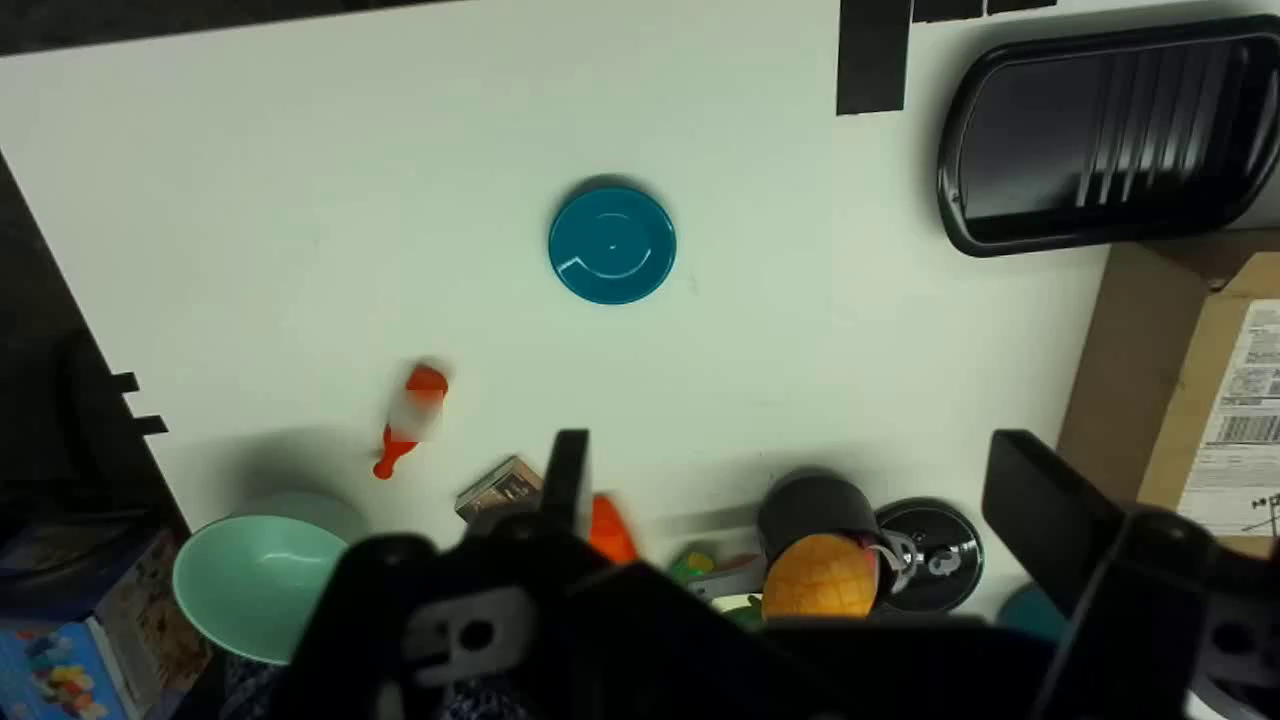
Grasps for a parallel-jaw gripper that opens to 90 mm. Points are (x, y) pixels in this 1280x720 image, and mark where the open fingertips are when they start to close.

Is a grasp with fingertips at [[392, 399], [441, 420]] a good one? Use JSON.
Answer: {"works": true}

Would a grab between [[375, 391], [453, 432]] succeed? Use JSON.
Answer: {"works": true}

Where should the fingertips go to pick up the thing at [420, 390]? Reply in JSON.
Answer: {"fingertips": [[382, 410], [439, 433]]}

